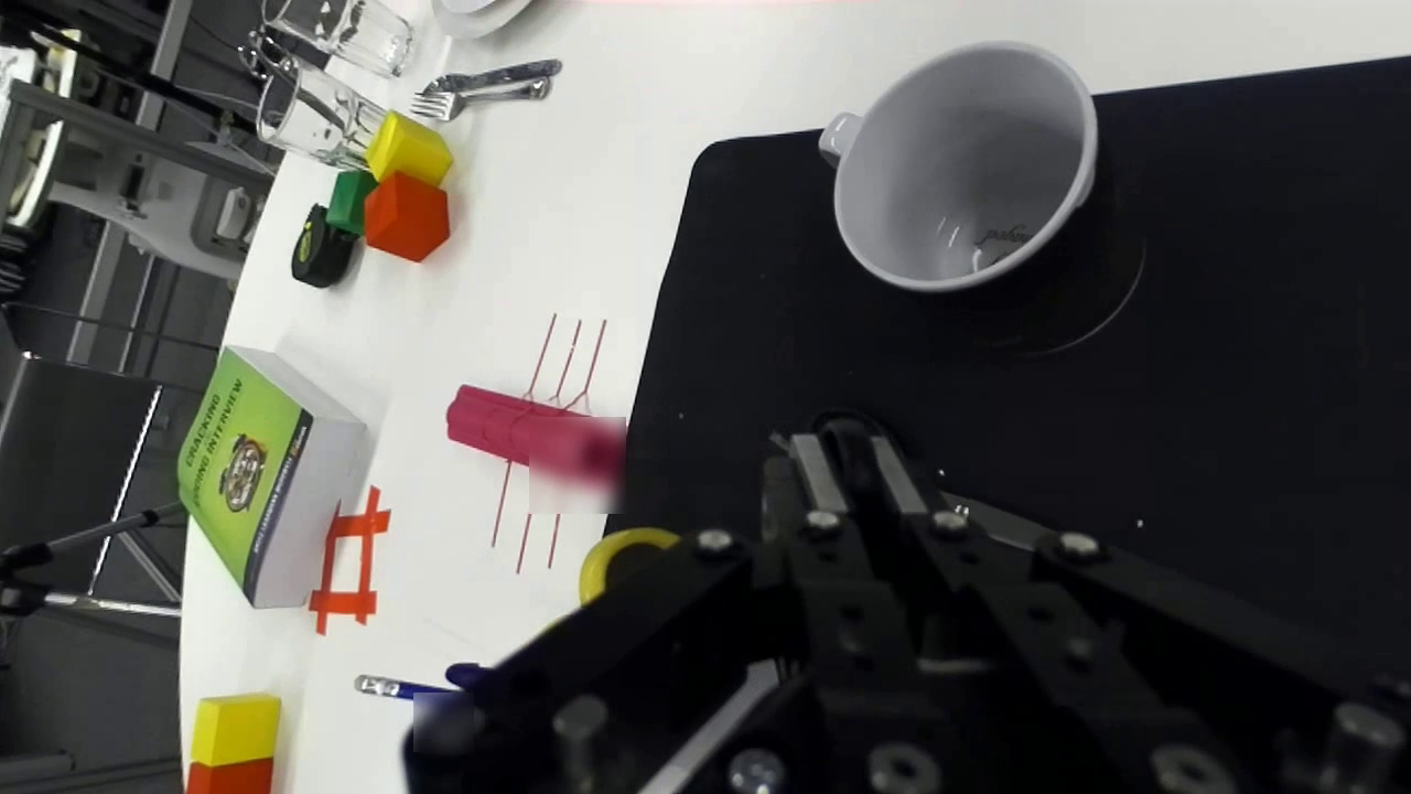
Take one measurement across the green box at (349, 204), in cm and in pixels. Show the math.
Real span ≈ 5.5 cm
Edge pixels: (343, 230), (359, 170)
Span in pixels = √((359 − 343)² + (230 − 170)²) = 62 px
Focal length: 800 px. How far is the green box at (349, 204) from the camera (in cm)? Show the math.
Distance from the camera = focal length × real span ÷ span in pixels = 800 × 5.5 ÷ 62 = 71.0 cm
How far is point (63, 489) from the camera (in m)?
1.852
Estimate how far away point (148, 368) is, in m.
2.863
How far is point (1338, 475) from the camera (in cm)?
27.2
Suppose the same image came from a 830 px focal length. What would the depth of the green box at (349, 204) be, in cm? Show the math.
Distance from the camera = focal length × real span ÷ span in pixels = 830 × 5.5 ÷ 62 = 73.6 cm
